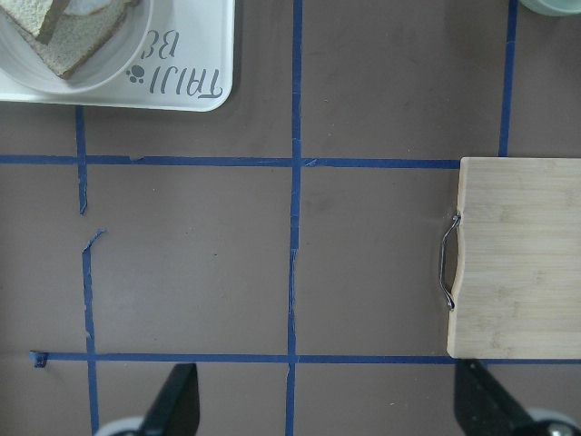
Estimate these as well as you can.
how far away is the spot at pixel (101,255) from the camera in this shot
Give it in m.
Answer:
About 0.492 m.
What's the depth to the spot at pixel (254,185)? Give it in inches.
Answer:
Approximately 19.2 in.
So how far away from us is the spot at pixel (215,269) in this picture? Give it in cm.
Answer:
I'd estimate 49.9 cm.
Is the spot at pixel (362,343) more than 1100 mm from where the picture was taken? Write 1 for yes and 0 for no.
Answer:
0
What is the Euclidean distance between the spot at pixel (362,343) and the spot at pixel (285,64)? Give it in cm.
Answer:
Looks like 34.3 cm.
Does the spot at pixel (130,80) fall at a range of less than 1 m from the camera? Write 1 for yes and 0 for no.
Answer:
1
